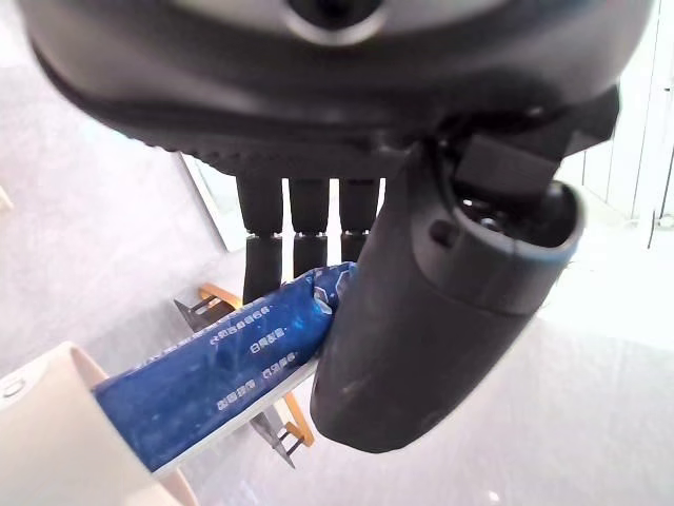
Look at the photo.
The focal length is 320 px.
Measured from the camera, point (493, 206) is 2 inches away.
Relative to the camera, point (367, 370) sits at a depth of 3 inches.
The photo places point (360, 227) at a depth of 6 inches.
